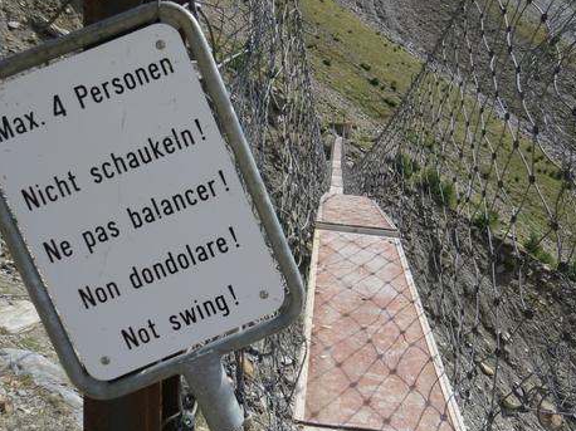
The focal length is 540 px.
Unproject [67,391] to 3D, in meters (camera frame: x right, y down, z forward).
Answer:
(-0.91, 0.72, 2.19)

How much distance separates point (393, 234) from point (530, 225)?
10.9 m

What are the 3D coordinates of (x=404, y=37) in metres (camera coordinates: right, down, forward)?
(9.22, -14.17, 42.61)

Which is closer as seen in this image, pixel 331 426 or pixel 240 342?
pixel 240 342

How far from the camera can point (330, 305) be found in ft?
6.90

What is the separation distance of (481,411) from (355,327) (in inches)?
119

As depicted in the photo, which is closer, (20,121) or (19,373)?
(20,121)

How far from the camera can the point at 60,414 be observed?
2.03 metres

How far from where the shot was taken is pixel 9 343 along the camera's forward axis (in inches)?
105

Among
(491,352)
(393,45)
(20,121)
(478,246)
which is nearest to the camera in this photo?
(20,121)

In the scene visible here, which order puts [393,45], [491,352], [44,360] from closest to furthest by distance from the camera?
[44,360]
[491,352]
[393,45]

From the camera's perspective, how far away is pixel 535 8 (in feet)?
5.52

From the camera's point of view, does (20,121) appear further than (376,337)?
No

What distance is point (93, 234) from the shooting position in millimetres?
644

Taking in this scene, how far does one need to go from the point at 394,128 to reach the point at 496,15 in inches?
1683

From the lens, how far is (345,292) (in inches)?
87.3

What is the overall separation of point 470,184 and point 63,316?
1.79m

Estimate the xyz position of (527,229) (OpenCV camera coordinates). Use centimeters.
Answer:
(529, 30, 1192)

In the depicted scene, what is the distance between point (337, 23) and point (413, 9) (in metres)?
21.0

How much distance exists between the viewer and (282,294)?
0.69m

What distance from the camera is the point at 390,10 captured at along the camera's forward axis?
153 feet

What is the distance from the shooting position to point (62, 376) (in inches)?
91.7

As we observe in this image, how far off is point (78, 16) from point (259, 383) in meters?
6.68
